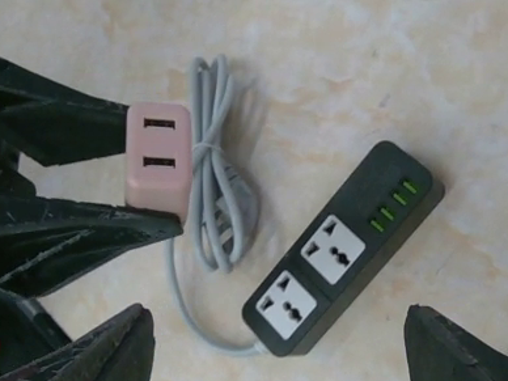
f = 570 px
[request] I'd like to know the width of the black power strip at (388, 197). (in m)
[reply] Around 0.054 m, I'd say.
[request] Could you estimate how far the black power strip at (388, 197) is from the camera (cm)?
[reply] 35.9 cm or so.
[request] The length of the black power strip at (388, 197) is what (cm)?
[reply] Around 15.7 cm, longest side.
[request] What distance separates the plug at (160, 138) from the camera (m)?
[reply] Approximately 0.225 m.
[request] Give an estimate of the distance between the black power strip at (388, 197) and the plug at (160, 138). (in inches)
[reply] Just about 6.9 in.
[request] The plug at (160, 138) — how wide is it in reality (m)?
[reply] About 0.025 m.
